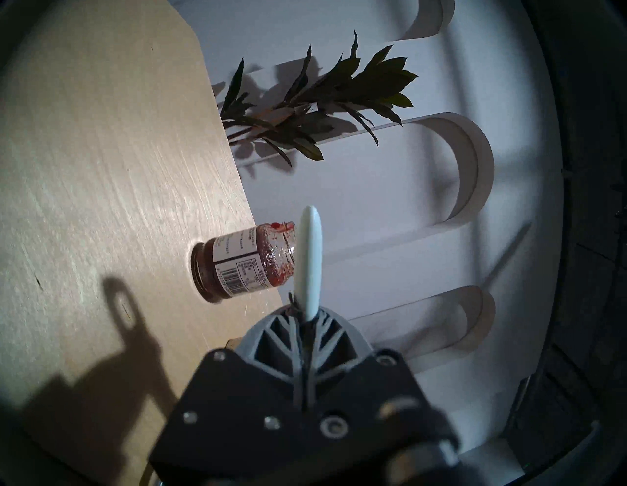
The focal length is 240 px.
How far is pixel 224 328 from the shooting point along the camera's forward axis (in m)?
0.225

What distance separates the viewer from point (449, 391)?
2.141m

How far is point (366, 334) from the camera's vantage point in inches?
82.46

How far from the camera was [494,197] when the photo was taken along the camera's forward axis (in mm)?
1585

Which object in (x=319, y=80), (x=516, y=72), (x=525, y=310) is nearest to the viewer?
(x=319, y=80)

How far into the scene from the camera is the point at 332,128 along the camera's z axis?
136.3 centimetres

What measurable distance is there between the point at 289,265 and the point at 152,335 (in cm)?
11.1

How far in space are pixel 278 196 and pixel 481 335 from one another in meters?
2.239

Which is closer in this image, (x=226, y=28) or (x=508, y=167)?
(x=226, y=28)

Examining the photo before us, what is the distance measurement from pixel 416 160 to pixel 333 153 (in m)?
0.617

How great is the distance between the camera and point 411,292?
69.68 inches

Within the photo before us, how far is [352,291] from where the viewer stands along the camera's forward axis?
1.740 meters

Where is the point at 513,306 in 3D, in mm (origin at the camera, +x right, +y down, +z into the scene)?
(1871, 597, 1889)

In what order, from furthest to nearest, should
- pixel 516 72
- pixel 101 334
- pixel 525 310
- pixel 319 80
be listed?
pixel 525 310 > pixel 516 72 > pixel 319 80 > pixel 101 334

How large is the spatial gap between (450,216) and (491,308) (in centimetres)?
96.3

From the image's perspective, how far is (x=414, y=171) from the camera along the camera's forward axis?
1.705 metres

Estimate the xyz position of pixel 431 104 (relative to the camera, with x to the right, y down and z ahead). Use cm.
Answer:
(78.1, -86.8, 138.5)

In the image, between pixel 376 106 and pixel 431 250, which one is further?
pixel 431 250

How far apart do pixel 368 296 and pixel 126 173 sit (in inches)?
69.91

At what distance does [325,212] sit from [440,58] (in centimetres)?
128.3

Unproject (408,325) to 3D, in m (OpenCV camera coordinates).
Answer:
(0.918, 0.767, 2.096)

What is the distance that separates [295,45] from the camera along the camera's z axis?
140.8 centimetres
